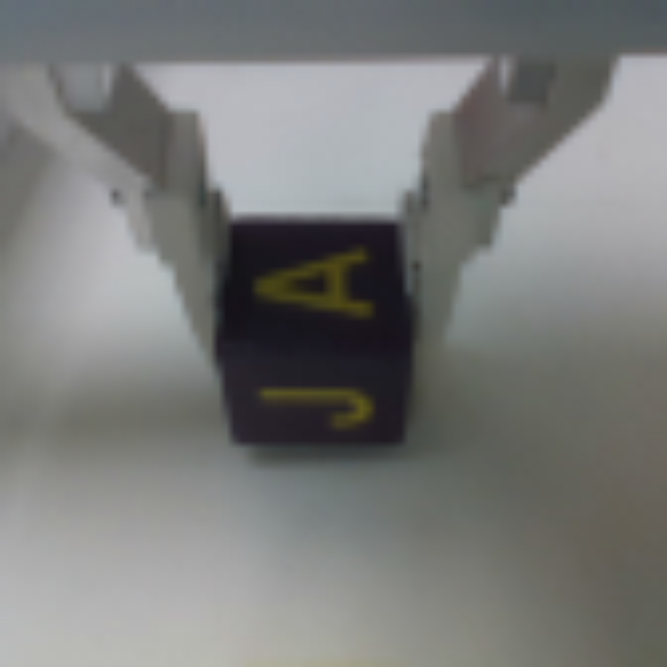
What's the distance from my viewpoint to the spot at 480,115? The spot at 480,115 has a depth from the camera of 0.140 m.
I'd like the distance from the camera to the spot at 210,472. Relative to the camera, the spot at 210,472 sits at a depth of 0.179 m.
I'd like the distance from the camera to the spot at 27,480. The z-distance from the camera to the spot at 27,480 is 0.183 m.
Tell me how far it is between the spot at 591,520 and the spot at 210,472. The spot at 210,472 lies at a distance from the spot at 591,520 of about 0.079 m.
In this picture, how far from the camera is the spot at 27,520? Along the camera's viewing axis, the spot at 27,520 is 0.176 m out.
The spot at 599,408 is how far from the camera? From the lens, the spot at 599,408 is about 0.179 m away.
the depth at the spot at 408,210? By my estimate, the spot at 408,210 is 0.168 m from the camera.
distance camera the spot at 591,520 Relative to the camera, the spot at 591,520 sits at a depth of 0.164 m.
